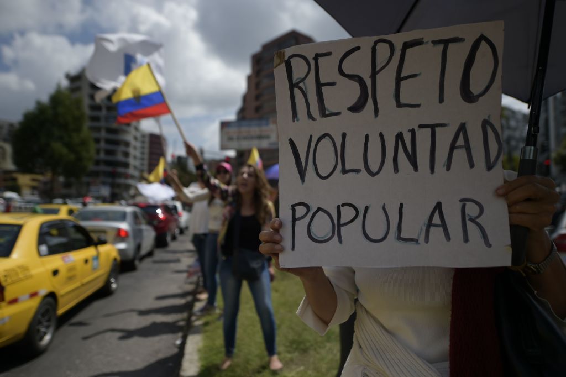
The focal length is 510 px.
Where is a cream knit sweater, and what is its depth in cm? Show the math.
Position in the image: (397, 321)
Endpoints: (305, 298), (449, 335)
Size in pixels = √((449 - 305)² + (335 - 298)²) = 149 px
Physical size ≈ 29.8 cm
Distance from the camera = focal length × physical size / size in pixels = 510 × 29.8 / 149 = 102.0 cm
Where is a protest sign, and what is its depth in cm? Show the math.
Position in the image: (393, 150)
Endpoints: (357, 266), (429, 30)
Size in pixels = √((429 - 357)² + (266 - 30)²) = 247 px
Physical size ≈ 46.6 cm
Distance from the camera = focal length × physical size / size in pixels = 510 × 46.6 / 247 = 96.2 cm
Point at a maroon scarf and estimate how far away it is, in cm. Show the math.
Position in the image: (473, 324)
Endpoints: (473, 268), (475, 376)
Size in pixels = √((475 - 473)² + (376 - 268)²) = 108 px
Physical size ≈ 20.1 cm
Distance from the camera = focal length × physical size / size in pixels = 510 × 20.1 / 108 = 94.9 cm
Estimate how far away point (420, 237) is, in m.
0.939
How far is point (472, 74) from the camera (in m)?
0.932
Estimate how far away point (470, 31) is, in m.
0.928
